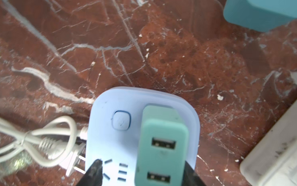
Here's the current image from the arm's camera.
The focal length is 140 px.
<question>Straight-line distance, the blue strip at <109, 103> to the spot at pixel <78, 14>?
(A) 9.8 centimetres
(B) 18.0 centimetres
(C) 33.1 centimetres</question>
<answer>A</answer>
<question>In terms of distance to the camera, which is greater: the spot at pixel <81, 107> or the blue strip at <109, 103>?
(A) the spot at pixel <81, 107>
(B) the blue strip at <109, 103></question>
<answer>A</answer>
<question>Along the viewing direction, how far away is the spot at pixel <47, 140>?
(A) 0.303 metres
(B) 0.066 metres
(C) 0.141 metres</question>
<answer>C</answer>
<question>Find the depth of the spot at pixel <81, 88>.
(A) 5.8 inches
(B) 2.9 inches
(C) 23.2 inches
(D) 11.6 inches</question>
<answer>A</answer>
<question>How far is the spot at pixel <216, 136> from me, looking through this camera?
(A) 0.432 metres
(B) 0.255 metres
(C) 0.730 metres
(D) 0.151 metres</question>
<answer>D</answer>
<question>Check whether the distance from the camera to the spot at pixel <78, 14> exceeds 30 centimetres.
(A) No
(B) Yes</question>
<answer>A</answer>
